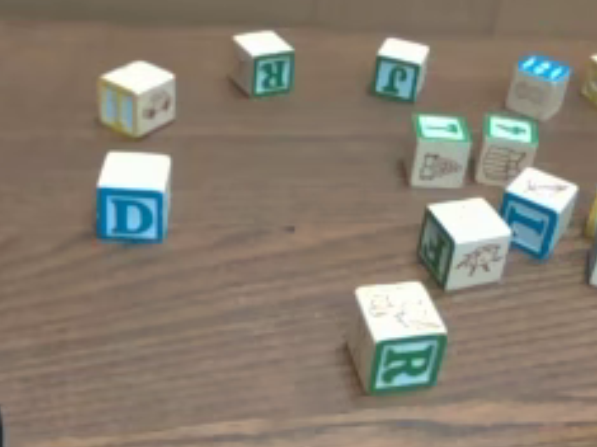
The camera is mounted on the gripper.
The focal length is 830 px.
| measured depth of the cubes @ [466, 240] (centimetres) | 37.2 |
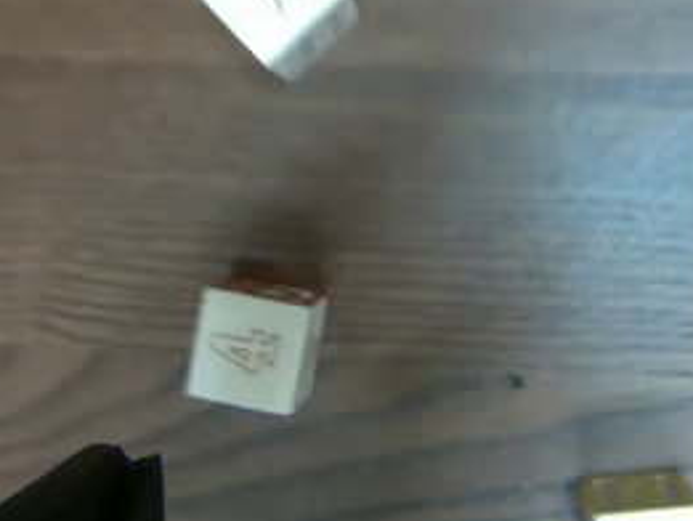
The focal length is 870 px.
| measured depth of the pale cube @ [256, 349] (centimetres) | 23.3 |
